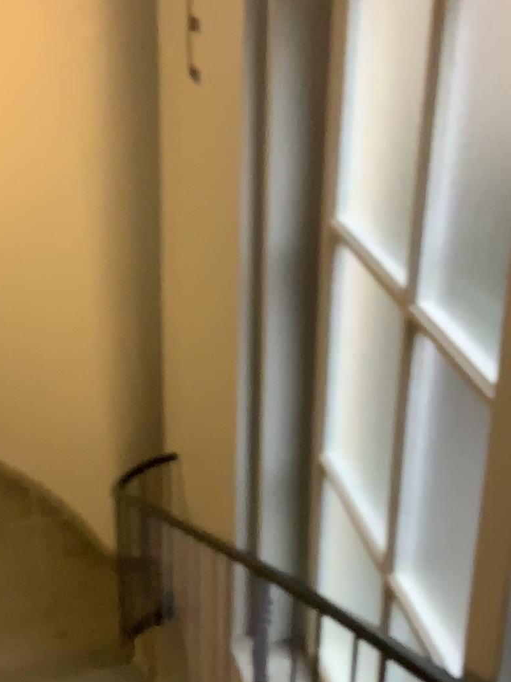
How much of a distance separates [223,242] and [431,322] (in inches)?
57.9

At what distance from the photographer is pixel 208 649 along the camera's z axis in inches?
140

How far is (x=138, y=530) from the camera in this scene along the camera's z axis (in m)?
4.84

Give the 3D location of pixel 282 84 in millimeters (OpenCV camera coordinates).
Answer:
(81, -760, 3173)

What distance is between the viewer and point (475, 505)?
235 centimetres

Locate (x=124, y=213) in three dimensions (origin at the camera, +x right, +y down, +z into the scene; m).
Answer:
(-0.60, -0.58, 4.84)

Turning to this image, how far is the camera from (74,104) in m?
4.85

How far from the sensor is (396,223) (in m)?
2.83

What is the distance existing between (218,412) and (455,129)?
2147 mm

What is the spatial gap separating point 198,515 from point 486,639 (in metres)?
2.68

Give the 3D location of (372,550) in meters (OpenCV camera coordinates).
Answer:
(0.37, 0.66, 3.43)

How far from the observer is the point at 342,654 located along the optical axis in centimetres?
231

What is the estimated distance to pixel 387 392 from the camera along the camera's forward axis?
3.17 m

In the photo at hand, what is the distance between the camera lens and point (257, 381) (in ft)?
11.9

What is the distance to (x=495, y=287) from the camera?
2.44 meters
